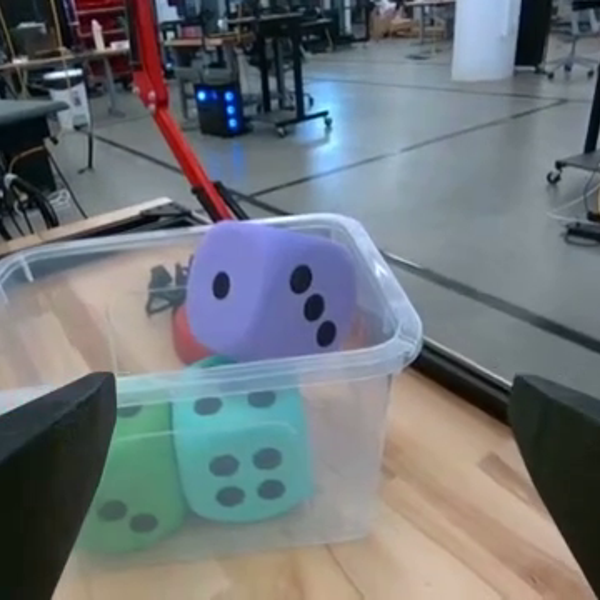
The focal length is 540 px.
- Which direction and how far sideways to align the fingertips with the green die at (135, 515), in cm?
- 8.2 cm left
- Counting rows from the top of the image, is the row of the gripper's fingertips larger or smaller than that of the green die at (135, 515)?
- Smaller
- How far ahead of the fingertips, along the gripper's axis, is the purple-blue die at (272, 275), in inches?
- Approx. 7.5 in
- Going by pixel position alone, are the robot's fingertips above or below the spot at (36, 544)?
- Above
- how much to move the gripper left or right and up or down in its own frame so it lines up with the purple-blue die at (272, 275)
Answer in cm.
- 0.6 cm left; 3.6 cm down
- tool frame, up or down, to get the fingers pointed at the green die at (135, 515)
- Down
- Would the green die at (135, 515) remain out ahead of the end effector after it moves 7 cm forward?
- Yes
